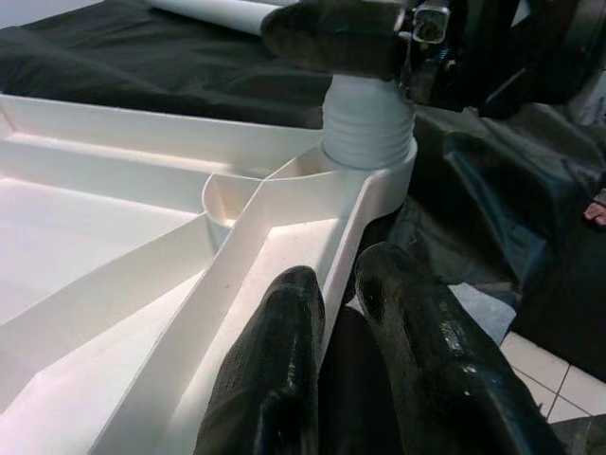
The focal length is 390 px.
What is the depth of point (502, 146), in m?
0.241
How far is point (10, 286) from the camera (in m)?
0.189
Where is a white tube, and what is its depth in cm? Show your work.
Pixel: (369, 116)
Edge pixels: (323, 119), (412, 129)
Span in the image = √((412 - 323)² + (129 - 119)²) = 90 px
Real span ≈ 4.4 cm
Depth = focal length · real span / span in the image = 390 · 4.4 / 90 = 19.1 cm
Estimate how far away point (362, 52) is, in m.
0.149
